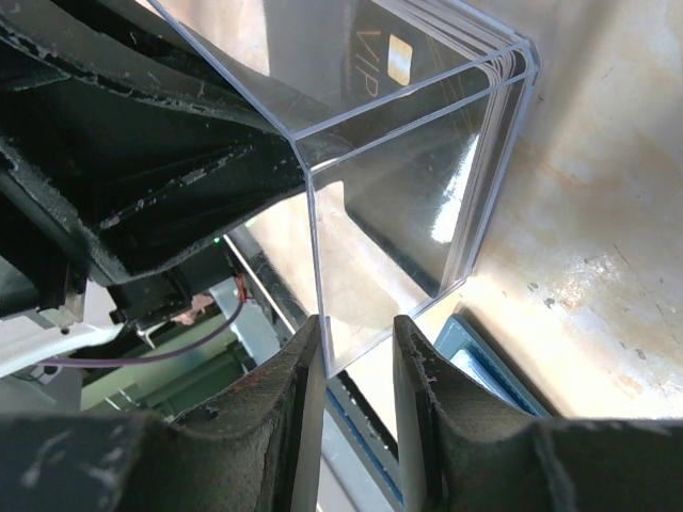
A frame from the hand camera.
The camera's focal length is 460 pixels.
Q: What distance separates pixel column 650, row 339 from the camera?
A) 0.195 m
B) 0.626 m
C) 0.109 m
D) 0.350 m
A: C
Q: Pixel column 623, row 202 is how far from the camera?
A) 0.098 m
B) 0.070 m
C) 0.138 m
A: A
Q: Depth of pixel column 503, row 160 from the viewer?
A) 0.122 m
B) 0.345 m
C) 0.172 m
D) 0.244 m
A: A
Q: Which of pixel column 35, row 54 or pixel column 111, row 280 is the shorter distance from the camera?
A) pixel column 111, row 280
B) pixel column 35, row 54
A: B
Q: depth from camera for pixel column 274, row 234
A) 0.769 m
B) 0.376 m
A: B
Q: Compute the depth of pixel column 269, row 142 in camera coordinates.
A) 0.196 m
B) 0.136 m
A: B
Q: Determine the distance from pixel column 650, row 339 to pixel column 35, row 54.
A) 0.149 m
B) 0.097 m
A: A
